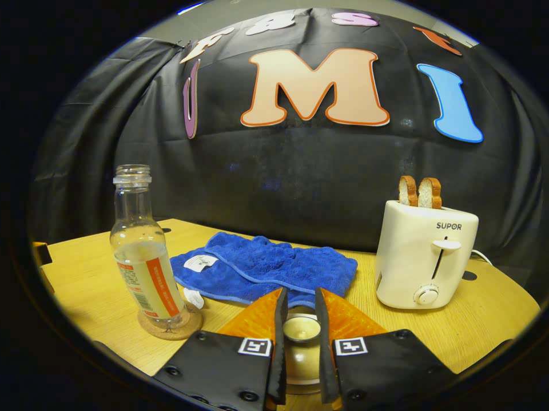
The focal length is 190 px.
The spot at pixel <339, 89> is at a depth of 348 millimeters.
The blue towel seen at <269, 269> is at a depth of 299 millimeters.
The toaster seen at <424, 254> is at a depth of 158 millimeters.
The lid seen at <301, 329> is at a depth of 89 millimeters.
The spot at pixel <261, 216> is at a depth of 526 millimeters.
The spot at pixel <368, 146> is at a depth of 362 millimeters.
